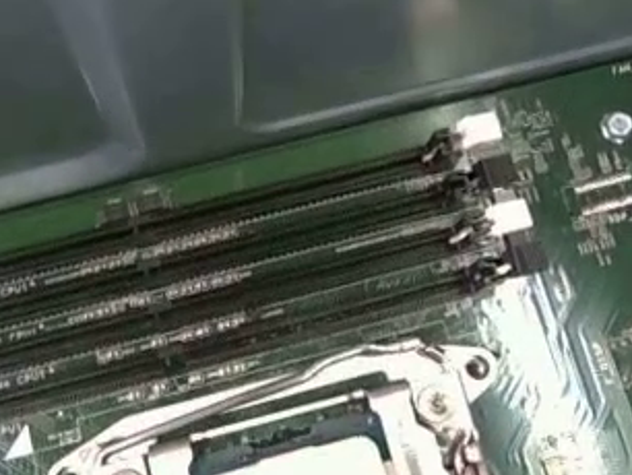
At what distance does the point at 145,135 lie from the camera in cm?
17.5

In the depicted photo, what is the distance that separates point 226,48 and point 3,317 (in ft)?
0.269

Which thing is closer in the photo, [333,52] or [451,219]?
[333,52]

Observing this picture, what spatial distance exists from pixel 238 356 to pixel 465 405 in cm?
5.1

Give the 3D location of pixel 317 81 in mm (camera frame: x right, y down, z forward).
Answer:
(0, -33, 174)

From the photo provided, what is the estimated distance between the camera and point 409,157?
0.195 metres

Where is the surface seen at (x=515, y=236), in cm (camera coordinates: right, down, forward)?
(4.2, 0.0, 17.9)

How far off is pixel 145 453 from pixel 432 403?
0.063 m

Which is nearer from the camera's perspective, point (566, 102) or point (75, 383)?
point (75, 383)

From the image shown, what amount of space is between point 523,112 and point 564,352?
0.192ft

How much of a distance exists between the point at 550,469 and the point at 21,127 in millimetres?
135

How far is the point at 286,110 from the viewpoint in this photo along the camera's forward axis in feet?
0.605

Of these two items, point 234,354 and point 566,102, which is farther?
point 566,102

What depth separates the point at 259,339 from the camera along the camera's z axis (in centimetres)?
18.4

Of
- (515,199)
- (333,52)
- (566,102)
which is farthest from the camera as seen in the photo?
(566,102)

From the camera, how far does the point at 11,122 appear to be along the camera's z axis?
6.05 inches

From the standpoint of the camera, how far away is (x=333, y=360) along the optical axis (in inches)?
7.25

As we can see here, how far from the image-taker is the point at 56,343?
179 millimetres

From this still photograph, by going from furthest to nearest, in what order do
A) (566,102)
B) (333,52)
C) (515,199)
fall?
(566,102)
(515,199)
(333,52)

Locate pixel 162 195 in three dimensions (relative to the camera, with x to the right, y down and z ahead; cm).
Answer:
(-3.6, -1.0, 19.0)

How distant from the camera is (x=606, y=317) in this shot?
195mm

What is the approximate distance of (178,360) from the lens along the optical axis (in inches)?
7.15

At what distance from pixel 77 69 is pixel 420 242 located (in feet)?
0.290
